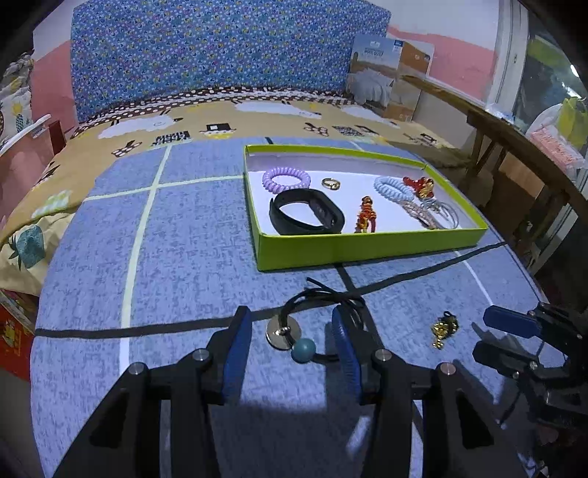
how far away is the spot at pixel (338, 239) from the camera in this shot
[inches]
Its depth is about 5.8 inches.
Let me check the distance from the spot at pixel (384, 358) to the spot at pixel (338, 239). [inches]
3.5 inches
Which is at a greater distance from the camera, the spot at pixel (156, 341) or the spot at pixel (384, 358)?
Looks like the spot at pixel (156, 341).
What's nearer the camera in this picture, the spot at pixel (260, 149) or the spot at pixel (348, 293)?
Should be the spot at pixel (348, 293).
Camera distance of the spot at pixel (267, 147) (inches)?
The spot at pixel (267, 147) sits about 9.3 inches away.
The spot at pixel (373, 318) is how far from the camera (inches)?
Maybe 5.6 inches.
